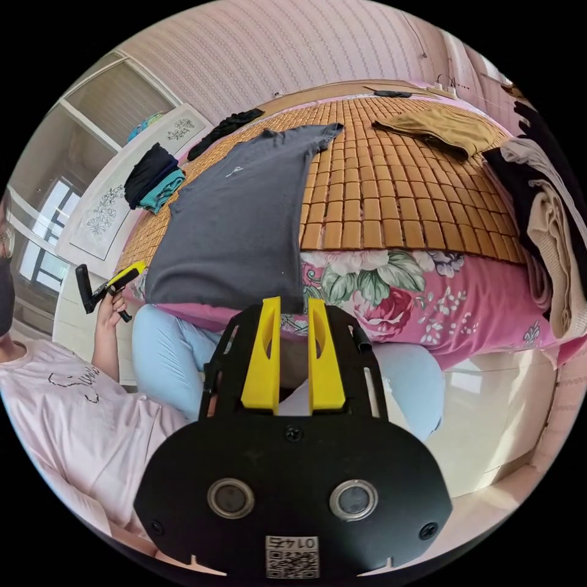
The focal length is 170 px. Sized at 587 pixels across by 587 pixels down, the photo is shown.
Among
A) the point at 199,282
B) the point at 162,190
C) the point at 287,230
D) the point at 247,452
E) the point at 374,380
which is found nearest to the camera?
the point at 247,452

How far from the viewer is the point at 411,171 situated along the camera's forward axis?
0.166 meters

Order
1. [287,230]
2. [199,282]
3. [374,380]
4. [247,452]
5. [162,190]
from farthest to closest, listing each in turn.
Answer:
1. [162,190]
2. [199,282]
3. [287,230]
4. [374,380]
5. [247,452]

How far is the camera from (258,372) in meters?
0.068

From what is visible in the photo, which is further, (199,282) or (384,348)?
(199,282)

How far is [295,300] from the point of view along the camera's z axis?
18.4cm

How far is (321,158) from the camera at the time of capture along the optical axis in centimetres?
24.0

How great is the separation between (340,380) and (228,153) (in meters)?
0.695

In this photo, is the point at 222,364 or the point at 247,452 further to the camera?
the point at 222,364

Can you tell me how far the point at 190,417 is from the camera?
0.288 m

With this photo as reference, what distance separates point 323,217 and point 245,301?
143 mm

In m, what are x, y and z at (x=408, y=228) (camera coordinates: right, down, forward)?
(0.118, -0.075, 0.148)

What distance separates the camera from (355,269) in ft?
0.540

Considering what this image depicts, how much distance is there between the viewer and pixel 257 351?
7.7 cm

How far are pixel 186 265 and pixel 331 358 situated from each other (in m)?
0.299

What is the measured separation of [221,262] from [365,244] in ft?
0.646

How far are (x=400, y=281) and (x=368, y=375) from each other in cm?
11.3

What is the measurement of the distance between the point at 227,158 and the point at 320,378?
2.172ft

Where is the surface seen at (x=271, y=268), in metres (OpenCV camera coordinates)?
(-0.028, -0.038, 0.200)

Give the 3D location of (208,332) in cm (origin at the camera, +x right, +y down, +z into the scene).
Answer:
(-25.8, 9.5, 47.2)

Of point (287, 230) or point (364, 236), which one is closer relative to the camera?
point (364, 236)

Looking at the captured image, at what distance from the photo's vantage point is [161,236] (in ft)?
1.358

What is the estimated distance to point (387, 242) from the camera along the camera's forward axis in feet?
0.505
